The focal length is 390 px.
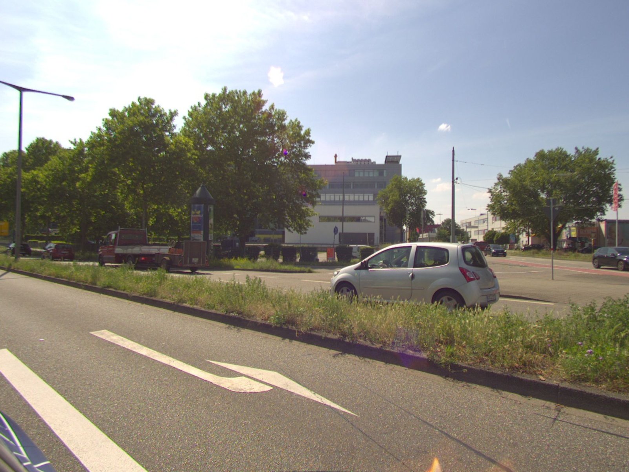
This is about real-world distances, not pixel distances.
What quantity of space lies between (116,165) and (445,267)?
102ft

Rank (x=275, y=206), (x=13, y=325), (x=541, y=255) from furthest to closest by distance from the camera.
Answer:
(x=541, y=255)
(x=275, y=206)
(x=13, y=325)

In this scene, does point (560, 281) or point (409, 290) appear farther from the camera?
point (560, 281)

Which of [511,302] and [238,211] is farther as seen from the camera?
[238,211]

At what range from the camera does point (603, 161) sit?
76.5 m

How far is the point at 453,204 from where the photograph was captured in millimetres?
36144

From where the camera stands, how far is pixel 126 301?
9.61 metres

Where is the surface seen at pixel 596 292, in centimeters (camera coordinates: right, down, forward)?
(907, 177, 1247)

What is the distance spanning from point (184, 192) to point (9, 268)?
16.4 meters

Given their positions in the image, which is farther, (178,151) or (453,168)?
(453,168)

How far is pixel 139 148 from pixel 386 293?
86.9ft

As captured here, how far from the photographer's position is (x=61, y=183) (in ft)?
131

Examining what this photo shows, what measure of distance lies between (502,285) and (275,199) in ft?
108

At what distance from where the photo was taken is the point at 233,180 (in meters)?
32.9

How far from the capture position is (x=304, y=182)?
3778 centimetres

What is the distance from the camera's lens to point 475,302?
6757 millimetres

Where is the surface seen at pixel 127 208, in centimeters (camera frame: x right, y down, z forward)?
(-1732, -247, 3661)

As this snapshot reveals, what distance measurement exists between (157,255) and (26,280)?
23.3 ft

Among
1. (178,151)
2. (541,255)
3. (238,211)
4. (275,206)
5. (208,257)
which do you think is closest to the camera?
(208,257)

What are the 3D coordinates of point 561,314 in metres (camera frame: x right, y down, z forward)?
(5.41, 1.68, 8.50)

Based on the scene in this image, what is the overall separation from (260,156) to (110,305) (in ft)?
85.0

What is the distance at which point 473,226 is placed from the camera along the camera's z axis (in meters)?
37.3

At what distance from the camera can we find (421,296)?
747cm
